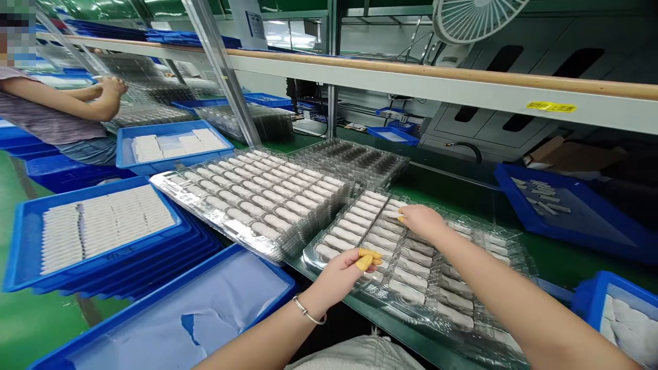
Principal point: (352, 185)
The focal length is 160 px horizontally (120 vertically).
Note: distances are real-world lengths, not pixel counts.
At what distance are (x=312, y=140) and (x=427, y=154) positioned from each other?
98.5cm

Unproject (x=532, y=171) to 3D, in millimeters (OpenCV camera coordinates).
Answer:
(1186, -120, 1055)

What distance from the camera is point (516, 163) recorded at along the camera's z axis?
1297mm

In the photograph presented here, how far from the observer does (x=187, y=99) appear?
143.9cm

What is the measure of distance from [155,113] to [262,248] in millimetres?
1583

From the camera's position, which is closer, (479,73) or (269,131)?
(479,73)

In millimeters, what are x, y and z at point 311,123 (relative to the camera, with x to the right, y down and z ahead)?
(-406, -790, 1558)

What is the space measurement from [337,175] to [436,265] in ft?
1.390

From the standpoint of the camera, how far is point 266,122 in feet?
3.146

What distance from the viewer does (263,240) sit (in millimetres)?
360

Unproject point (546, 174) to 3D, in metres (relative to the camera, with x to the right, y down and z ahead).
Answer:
(1.244, -0.092, 1.028)

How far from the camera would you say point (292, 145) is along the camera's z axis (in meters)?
1.057

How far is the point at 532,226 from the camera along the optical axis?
23.15 inches

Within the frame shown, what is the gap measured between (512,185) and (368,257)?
0.882 m

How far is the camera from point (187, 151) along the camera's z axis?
822 millimetres

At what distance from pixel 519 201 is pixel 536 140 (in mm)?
948

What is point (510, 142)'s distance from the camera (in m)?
1.204

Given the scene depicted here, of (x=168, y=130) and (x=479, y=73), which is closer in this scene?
(x=479, y=73)

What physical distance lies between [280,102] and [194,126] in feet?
3.592

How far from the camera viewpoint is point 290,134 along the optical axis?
106.0 centimetres
